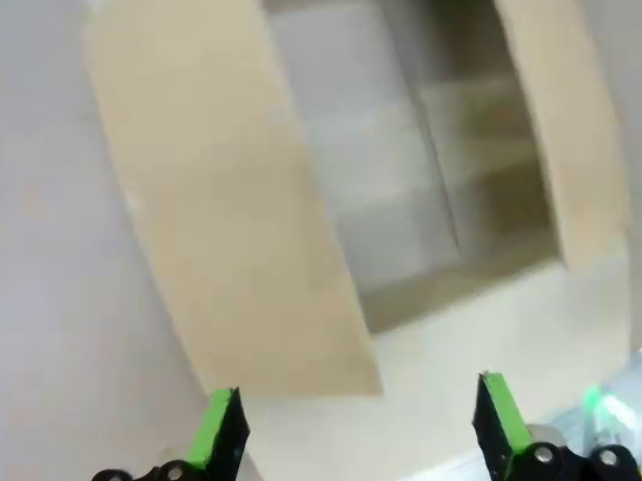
distance from the surface at x=52, y=28 to the surface at x=31, y=71 is roughly 0.043 metres
Between the surface at x=471, y=117 and the surface at x=610, y=198, the one closer to the camera is the surface at x=610, y=198.
The range from the camera to the surface at x=52, y=28 is 0.302 metres.
Relative to the camera, the surface at x=467, y=198 sits at a depth of 0.374 metres.
The photo places the surface at x=31, y=71 at a depth of 0.304 metres.
The photo places the surface at x=438, y=350 at a depth of 0.282 metres.
The distance between the camera and the surface at x=78, y=4 comes out to 0.303 metres.
